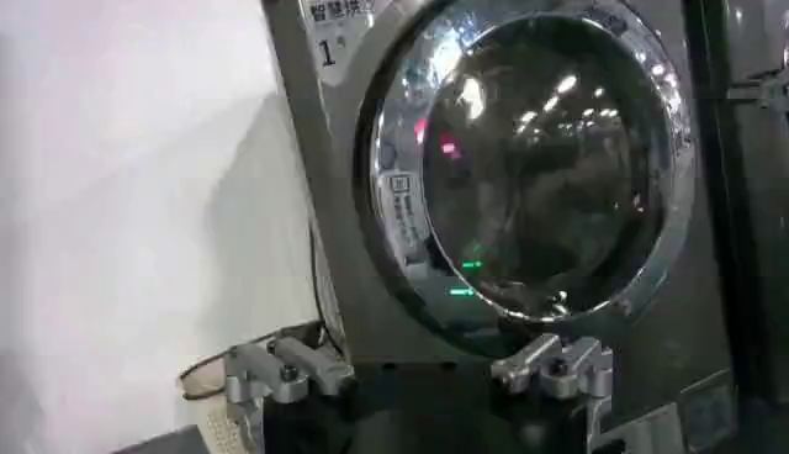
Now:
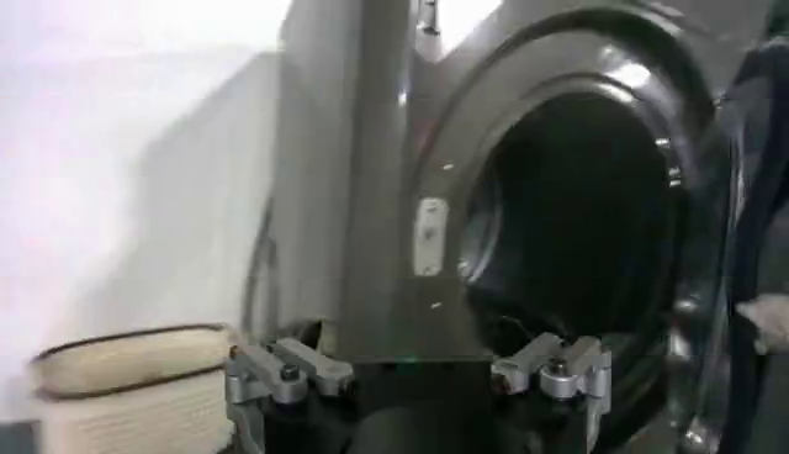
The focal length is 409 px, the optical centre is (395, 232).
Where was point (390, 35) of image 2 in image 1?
[299, 84]
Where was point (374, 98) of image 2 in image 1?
[304, 132]
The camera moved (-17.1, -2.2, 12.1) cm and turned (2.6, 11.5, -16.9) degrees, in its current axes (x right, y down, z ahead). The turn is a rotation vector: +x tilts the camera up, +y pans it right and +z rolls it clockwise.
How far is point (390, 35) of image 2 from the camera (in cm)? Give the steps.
In image 1: (299, 84)
Lens distortion: small
Without the rotation = (299, 84) rotated by (-2.6, -11.5, 16.9) degrees = (259, 62)
Shift in x = 259 - 390 = -131 px
Pixels from centre = 259 - 395 = -136 px
Depth = (focal length * move right - pixels from centre * move ahead) / shift = (409 * (-17.1) - (-136) * 12.1) / (-131) = (-6993.9 - (-1645.6)) / (-131) = -5348.3 / (-131) = 40.8 cm
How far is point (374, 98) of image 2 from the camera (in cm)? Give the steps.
In image 1: (304, 132)
Lens distortion: small
Without the rotation = (304, 132) rotated by (-2.6, -11.5, 16.9) degrees = (248, 110)
Shift in x = 248 - 374 = -126 px
Pixels from centre = 248 - 395 = -147 px
Depth = (focal length * move right - pixels from centre * move ahead) / shift = (409 * (-17.1) - (-147) * 12.1) / (-126) = (-6993.9 - (-1778.7)) / (-126) = -5215.2 / (-126) = 41.4 cm
